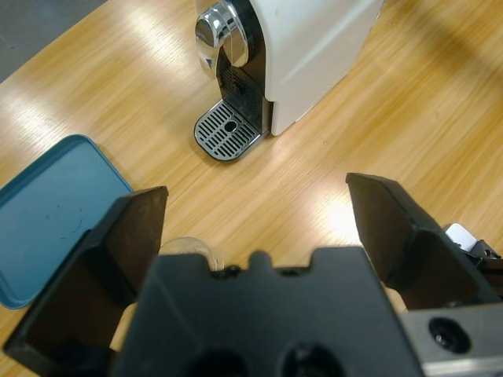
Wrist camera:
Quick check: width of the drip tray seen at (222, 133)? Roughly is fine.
I'd put it at 8 centimetres.
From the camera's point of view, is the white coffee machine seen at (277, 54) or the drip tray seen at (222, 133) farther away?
Looks like the drip tray.
